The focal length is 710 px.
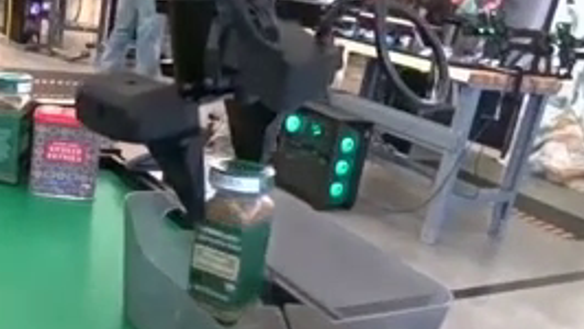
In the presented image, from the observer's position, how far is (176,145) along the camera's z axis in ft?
1.526

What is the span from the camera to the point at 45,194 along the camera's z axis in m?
0.693

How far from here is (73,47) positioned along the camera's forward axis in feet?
14.918

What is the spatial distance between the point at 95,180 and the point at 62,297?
21.8 centimetres

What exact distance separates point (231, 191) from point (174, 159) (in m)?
0.044

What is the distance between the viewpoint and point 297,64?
0.441 meters

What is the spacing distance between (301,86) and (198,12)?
0.079m

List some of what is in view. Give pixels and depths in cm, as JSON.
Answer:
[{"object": "small green-lidded spice jar", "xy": [231, 233], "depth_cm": 48.4}]

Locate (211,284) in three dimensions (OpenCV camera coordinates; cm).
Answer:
(-5.7, 8.5, 49.4)

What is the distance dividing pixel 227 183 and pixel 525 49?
3179 millimetres

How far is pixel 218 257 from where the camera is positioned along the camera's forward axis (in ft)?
1.607

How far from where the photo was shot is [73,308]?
19.37 inches

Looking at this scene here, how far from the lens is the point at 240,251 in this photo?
485mm

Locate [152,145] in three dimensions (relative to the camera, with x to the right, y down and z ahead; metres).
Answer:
(-0.092, -0.012, 0.463)

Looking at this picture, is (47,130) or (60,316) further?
(47,130)

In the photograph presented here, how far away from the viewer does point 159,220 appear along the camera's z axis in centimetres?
50.2
